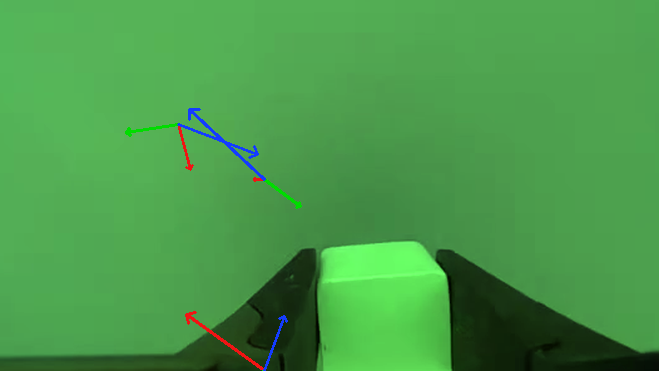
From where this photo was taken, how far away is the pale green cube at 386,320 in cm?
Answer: That's 8.7 centimeters.
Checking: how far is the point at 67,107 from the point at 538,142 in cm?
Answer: Around 12.1 centimeters, point to point.
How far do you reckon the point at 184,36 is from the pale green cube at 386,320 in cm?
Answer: Roughly 8.3 centimeters in a straight line.
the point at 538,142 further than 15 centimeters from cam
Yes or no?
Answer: No.
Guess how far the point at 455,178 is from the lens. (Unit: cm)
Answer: Roughly 10.5 centimeters.
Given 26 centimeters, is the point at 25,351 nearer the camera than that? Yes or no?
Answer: Yes.
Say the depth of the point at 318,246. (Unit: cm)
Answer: The point at 318,246 sits about 10.8 centimeters away.
